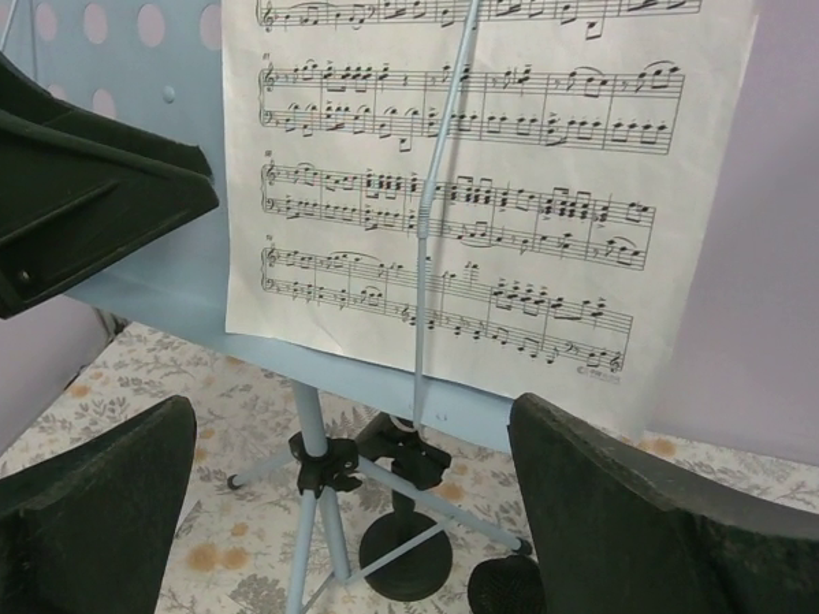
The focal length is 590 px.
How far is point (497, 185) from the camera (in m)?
0.23
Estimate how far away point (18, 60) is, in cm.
35.6
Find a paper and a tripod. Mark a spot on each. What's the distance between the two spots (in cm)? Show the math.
Paper: at (588, 123), depth ≈ 20.8 cm
Tripod: at (334, 458), depth ≈ 49.4 cm
Difference across the image ≈ 20.4 cm
Depth difference = 49.4 - 20.8 = 28.6 cm
Straight-line distance = √(difference across the image² + depth difference²) = √(20.4² + 28.6²) = 35.1 cm
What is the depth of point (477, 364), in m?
0.26
